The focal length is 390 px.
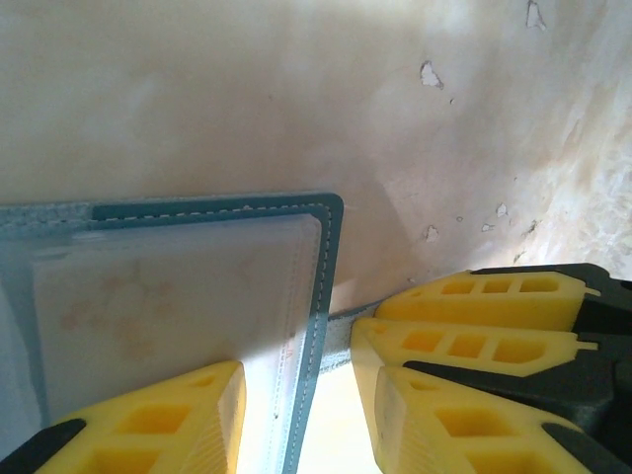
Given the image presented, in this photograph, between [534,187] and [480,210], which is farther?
[534,187]

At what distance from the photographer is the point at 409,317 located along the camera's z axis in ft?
0.422

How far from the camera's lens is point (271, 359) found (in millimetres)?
108

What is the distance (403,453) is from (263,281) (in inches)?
1.90

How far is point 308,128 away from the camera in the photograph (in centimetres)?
9.0

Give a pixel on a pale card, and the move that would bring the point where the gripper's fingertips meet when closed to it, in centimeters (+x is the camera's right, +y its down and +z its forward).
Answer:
(149, 307), offset (-3.4, -2.0, -1.4)

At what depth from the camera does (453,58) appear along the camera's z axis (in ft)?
0.362

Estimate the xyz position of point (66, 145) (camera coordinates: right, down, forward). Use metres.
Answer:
(-0.039, -0.015, 0.062)

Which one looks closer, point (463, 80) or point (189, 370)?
point (189, 370)

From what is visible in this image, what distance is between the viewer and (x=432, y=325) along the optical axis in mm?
108

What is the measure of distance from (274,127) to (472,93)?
7.3 cm

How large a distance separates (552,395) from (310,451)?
100mm

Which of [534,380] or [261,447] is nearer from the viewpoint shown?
[534,380]

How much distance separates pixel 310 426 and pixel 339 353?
30mm

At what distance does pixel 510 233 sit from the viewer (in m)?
0.179

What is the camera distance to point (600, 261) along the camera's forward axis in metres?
0.301

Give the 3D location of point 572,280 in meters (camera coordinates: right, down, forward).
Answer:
(0.076, 0.012, 0.111)

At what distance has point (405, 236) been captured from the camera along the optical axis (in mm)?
129
